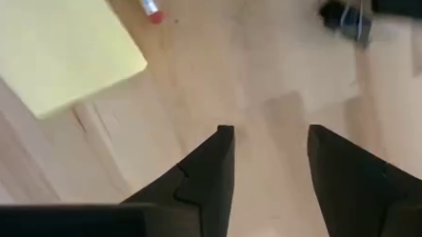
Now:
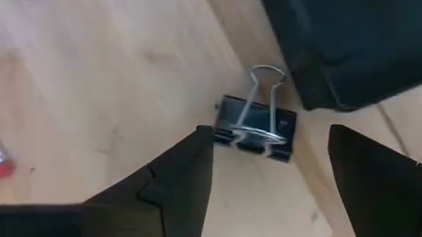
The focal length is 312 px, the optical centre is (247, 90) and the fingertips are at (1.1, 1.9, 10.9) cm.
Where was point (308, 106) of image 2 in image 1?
[377, 8]
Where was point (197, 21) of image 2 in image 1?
out of view
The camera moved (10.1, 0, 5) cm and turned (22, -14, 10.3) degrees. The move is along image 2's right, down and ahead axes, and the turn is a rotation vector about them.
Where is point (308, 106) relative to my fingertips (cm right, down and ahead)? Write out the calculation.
Match in image 1: (377, 8)
Lens distortion: small
Without the rotation = (377, 8) rotated by (-22, 14, -10.3) degrees = (462, 96)
Shift in x = 462 - 308 = 154 px
Pixels from centre = 462 - 247 = 215 px
Depth = (focal length * move right - pixels from centre * move ahead) / shift = (312 * 10.1 - 215 * 5) / 154 = (3151.2 - 1075) / 154 = 2076.2 / 154 = 13.5 cm
Right of the camera = (x - centre x) * depth / focal length = (308 - 247) * 13.5 / 312 = 2.6 cm
Down from the camera = (y - centre y) * depth / focal length = (106 - 90) * 13.5 / 312 = 0.7 cm
Offset = (right, down, depth) - fingertips = (2.6, 0.7, 13.5) - (1.1, 1.9, 10.9) = (1.5, -1.2, 2.6) cm
Would closing now pinch that exact spot? no
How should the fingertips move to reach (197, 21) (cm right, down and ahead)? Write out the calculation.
Match in image 1: out of view, so can't triangulate
Estimated depth ≈ 13.9 cm
Right of the camera = (x - centre x) * depth / focal length = (197 - 247) * 13.9 / 312 = -2.2 cm
Down from the camera = (y - centre y) * depth / focal length = (21 - 90) * 13.9 / 312 = -3.1 cm
Offset = (right, down, depth) - fingertips = (-2.2, -3.1, 13.9) - (1.1, 1.9, 10.9) = (-3.3, -5.0, 3.0) cm
Would closing now pinch that exact spot? no
